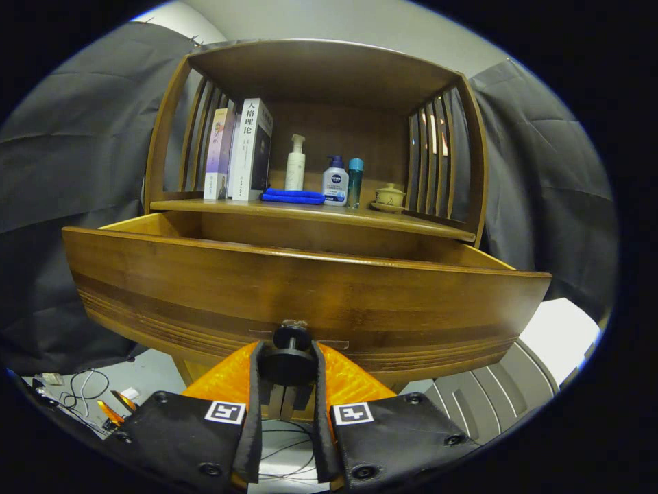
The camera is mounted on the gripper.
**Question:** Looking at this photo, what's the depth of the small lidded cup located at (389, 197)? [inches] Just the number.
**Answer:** 21.3

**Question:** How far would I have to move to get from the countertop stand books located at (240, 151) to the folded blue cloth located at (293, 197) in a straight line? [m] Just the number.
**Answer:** 0.159

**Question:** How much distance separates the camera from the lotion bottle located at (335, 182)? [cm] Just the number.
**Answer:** 51.1

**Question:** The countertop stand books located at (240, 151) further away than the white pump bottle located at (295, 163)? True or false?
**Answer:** False.

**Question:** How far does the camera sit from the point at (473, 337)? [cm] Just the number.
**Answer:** 16.2

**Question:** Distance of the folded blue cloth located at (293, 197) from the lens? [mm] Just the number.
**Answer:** 464

